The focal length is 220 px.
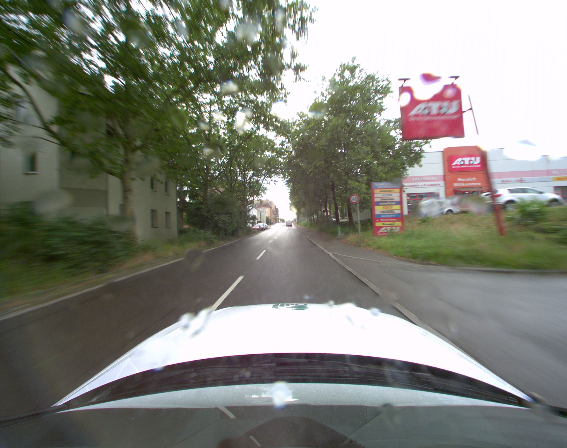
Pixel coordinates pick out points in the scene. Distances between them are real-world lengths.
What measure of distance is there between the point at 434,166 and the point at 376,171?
13464 millimetres

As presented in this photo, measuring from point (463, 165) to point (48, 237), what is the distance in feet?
114

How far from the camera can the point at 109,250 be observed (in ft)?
21.4

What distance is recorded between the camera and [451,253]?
710 cm

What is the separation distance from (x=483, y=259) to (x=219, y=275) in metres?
8.08

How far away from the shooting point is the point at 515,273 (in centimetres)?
552

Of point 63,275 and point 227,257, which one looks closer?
point 63,275

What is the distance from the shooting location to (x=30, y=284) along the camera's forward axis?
4.63 meters

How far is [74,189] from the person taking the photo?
1226 cm

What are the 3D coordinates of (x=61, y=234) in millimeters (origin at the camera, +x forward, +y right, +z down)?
(5583, -5646, 276)

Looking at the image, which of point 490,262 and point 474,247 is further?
point 474,247

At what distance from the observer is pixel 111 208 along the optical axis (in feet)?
47.0

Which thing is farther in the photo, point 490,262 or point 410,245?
point 410,245

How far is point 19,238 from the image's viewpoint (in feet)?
16.6

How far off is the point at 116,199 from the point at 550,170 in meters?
44.9

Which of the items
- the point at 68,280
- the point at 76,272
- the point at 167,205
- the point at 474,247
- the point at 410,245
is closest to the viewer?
the point at 68,280

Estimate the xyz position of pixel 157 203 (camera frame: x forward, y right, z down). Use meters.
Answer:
(19.40, -11.19, -1.82)

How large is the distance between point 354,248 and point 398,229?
430 cm

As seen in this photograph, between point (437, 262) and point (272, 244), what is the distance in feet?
33.2

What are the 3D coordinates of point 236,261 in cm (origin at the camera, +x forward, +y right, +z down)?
(873, -188, 149)

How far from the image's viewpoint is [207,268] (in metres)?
7.68

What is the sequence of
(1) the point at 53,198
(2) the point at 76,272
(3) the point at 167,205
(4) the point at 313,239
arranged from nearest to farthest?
(2) the point at 76,272
(1) the point at 53,198
(4) the point at 313,239
(3) the point at 167,205

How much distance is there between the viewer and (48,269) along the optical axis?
538 centimetres
